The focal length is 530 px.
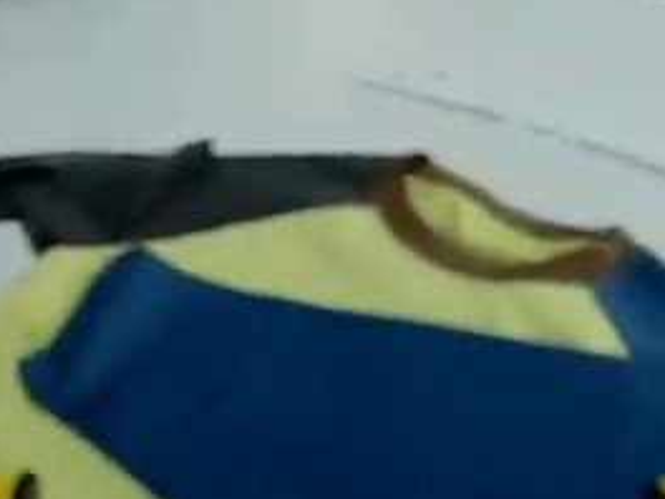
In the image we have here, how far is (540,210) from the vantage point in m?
0.263

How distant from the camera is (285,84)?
1.336ft

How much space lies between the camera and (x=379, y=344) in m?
0.195

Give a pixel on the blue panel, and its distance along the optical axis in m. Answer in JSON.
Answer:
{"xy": [414, 432], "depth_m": 0.165}

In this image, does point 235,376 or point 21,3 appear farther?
point 21,3

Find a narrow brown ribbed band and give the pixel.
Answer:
(492, 238)

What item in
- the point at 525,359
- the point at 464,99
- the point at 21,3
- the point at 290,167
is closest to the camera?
the point at 525,359

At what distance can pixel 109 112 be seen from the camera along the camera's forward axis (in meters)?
0.406

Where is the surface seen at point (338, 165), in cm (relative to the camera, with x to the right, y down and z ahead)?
(0.4, -4.9, 30.5)

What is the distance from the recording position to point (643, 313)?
0.648 feet

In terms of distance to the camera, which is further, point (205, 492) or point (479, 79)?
point (479, 79)

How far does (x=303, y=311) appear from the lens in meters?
0.210

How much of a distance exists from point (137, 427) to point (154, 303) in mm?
61

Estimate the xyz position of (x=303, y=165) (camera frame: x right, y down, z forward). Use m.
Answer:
(-0.017, -0.049, 0.308)

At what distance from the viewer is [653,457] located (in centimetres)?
14.6

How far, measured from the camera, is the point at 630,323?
0.194 metres

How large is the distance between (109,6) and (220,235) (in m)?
0.722

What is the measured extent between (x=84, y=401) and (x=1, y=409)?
4.1 cm

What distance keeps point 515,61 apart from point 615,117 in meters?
0.115
